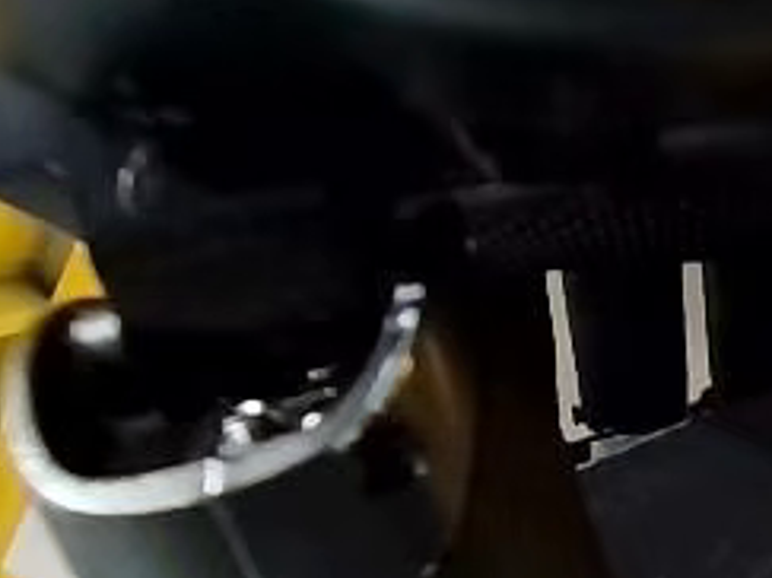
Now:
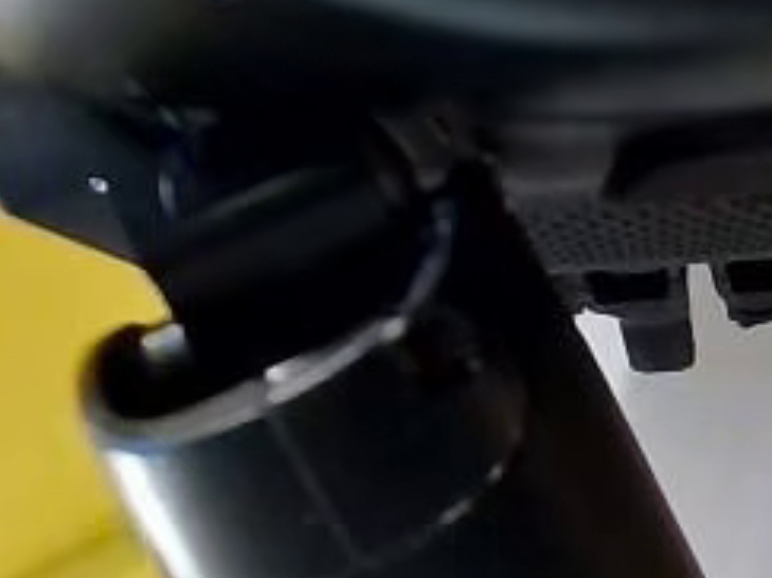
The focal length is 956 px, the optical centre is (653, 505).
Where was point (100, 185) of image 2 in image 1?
on the gripper
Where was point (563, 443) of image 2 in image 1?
on the gripper
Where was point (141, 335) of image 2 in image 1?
on the gripper
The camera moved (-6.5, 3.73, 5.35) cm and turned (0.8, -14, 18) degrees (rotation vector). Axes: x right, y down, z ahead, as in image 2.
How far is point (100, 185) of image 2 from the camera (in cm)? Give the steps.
In image 1: it moves with the camera, so can't triangulate
Estimated depth ~ 5.8 cm
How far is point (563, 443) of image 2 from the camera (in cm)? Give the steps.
In image 1: it moves with the camera, so can't triangulate
Estimated depth ~ 6.1 cm
